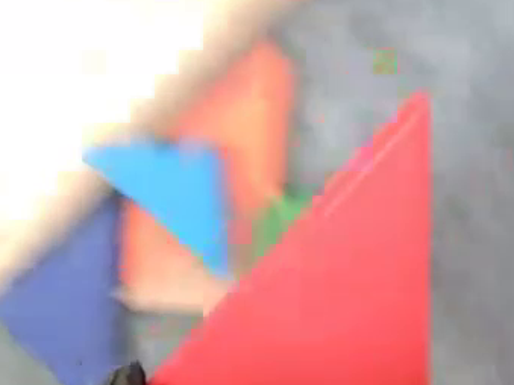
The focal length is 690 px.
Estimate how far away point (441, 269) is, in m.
0.209
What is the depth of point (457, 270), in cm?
21.0
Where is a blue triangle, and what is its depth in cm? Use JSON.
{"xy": [170, 187], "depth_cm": 18.1}
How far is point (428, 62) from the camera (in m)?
0.188
